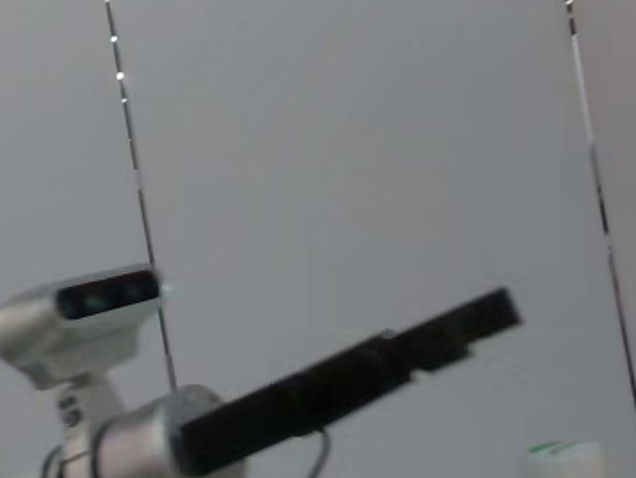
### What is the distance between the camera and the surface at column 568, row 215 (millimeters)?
978

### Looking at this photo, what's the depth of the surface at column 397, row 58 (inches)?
37.2

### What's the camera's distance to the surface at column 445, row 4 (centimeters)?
95.8

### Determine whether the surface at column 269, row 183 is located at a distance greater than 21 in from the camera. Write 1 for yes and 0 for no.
1

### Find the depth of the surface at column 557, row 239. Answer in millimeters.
975

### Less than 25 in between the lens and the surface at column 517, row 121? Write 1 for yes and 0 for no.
0

